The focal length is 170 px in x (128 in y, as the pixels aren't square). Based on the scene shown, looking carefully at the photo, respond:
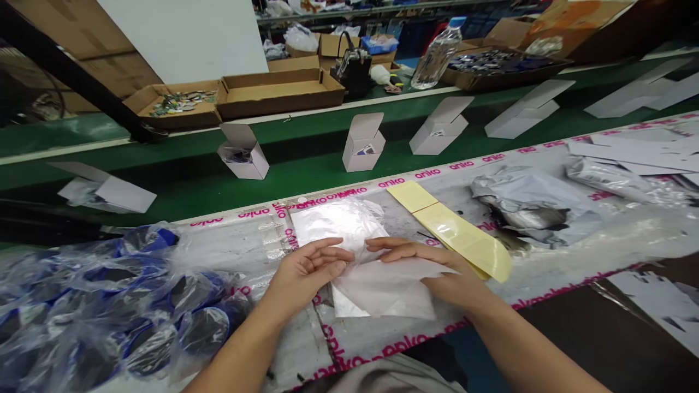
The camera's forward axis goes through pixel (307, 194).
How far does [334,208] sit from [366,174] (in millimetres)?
165

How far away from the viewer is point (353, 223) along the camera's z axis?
1.049ft

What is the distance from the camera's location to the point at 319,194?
37.5 cm

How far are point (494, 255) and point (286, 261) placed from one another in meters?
0.338

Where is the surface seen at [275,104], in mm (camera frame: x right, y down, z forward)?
(-104, -391, 558)

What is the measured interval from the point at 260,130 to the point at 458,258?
1.998 feet

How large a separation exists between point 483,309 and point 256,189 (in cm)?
44.5

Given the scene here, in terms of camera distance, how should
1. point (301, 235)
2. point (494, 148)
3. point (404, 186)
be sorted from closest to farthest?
point (301, 235) → point (404, 186) → point (494, 148)

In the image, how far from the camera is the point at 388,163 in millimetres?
435

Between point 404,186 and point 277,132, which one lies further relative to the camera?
point 277,132

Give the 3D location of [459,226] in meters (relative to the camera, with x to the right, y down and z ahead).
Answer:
(0.278, 0.078, 0.312)

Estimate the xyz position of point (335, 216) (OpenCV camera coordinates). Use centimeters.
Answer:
(5.4, 5.8, 32.9)

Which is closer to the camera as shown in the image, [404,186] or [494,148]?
[404,186]

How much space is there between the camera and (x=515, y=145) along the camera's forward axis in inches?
20.31

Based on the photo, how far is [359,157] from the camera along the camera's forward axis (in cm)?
36.5

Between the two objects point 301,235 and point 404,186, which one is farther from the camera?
point 404,186

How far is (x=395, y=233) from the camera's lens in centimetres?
31.6

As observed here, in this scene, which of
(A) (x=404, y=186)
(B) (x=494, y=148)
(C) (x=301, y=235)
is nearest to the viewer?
(C) (x=301, y=235)

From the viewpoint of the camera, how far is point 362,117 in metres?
0.330

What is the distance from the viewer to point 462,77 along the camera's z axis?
0.610 meters

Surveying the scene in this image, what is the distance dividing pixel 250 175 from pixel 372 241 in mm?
314

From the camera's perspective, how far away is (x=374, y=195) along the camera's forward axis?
0.363 metres

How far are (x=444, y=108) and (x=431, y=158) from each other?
15.6 cm
